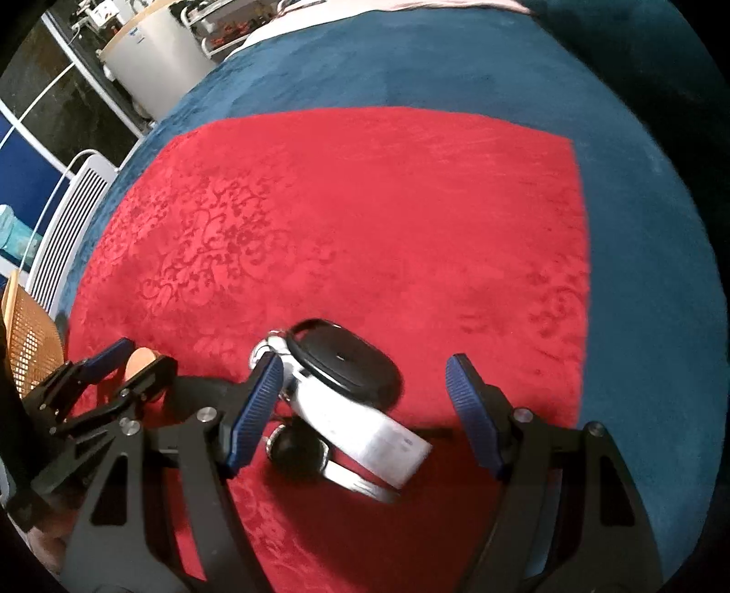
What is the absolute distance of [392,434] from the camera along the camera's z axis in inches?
3.99

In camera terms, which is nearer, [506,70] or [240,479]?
[240,479]

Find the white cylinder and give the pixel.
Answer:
(164, 61)

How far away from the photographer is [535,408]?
10.4cm

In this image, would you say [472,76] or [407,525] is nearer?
[407,525]

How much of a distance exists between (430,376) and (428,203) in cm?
9.8

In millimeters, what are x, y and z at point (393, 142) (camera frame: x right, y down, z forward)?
(24, -108, 183)

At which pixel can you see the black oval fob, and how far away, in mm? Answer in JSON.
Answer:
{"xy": [346, 366], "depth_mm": 120}

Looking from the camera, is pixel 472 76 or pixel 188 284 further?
pixel 472 76

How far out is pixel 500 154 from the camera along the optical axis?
161 millimetres

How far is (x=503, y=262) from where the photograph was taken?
0.135m

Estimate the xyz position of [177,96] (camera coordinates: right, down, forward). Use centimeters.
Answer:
(-102.8, -110.0, 103.6)

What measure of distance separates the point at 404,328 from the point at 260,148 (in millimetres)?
195

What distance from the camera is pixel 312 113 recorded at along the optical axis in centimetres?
21.9

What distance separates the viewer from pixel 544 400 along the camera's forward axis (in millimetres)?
105

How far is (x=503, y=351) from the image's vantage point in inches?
4.69

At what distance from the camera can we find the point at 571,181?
14.2cm

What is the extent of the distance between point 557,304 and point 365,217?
0.119 metres

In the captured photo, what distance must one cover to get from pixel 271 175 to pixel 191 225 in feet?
0.253
